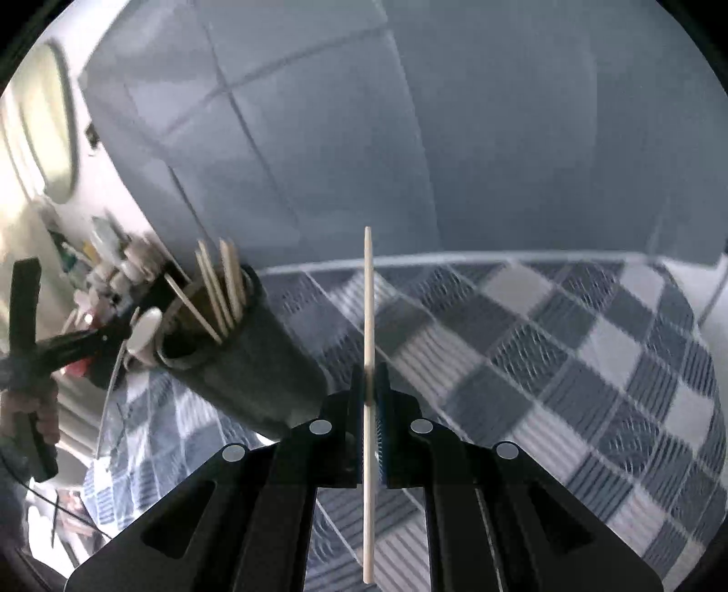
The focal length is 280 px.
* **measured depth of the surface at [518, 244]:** 334 mm.
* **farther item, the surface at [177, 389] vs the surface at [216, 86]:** The surface at [177, 389].
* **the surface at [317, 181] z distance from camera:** 335 mm.
